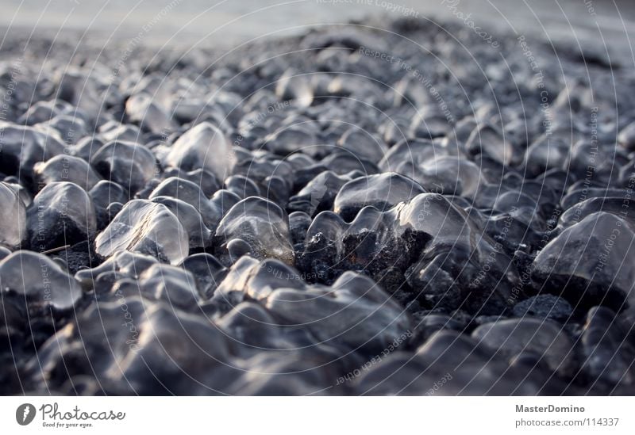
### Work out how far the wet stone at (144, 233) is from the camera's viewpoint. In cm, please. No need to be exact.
Approximately 46 centimetres

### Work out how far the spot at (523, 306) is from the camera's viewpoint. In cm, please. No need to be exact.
Approximately 45 centimetres

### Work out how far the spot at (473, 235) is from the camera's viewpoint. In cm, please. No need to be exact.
Approximately 47 centimetres

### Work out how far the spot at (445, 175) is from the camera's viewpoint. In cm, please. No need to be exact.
Approximately 59 centimetres

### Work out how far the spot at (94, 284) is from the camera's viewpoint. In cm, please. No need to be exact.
Approximately 42 centimetres

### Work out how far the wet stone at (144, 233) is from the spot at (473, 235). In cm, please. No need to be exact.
Approximately 15 centimetres

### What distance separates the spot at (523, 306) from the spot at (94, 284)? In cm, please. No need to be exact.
Approximately 19 centimetres

